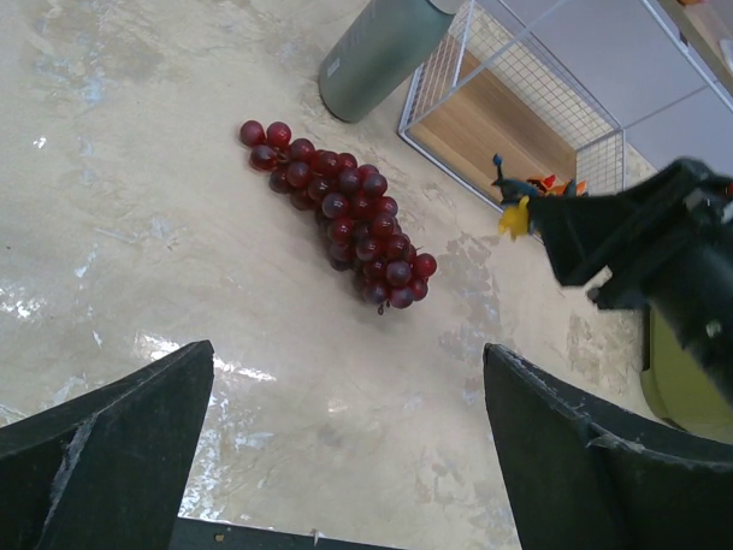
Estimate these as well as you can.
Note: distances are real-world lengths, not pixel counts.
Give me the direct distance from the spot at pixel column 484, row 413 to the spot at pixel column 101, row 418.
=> Roughly 428 millimeters.
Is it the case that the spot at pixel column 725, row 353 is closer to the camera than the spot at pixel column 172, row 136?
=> Yes.
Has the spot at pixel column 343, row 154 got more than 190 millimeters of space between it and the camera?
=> Yes.
